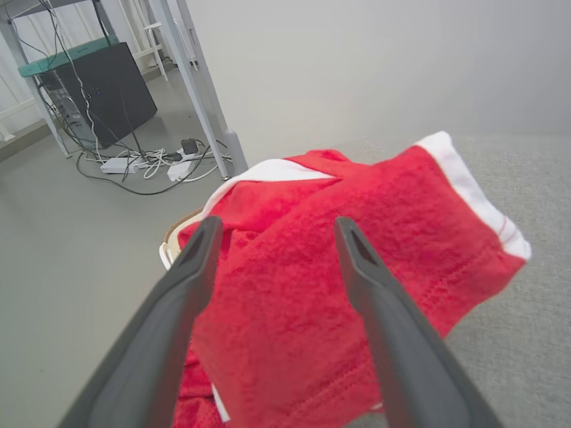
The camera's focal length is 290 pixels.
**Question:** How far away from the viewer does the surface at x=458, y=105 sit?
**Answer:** The camera is 577 mm from the surface at x=458, y=105.

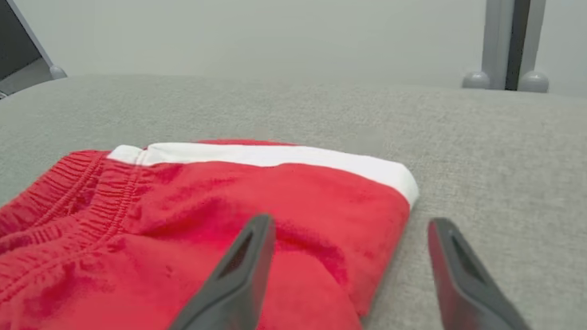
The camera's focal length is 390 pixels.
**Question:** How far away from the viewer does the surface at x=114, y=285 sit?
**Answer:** The camera is 143 mm from the surface at x=114, y=285.

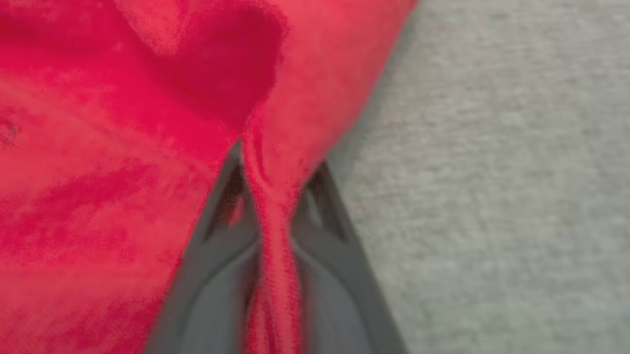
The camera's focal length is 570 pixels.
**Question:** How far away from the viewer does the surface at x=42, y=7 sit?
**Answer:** The camera is 127 mm from the surface at x=42, y=7.

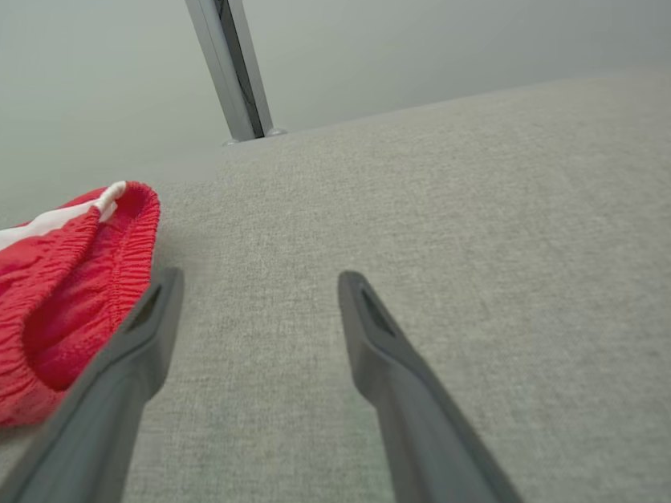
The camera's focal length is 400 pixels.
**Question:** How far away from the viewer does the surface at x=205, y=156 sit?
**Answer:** The camera is 330 mm from the surface at x=205, y=156.

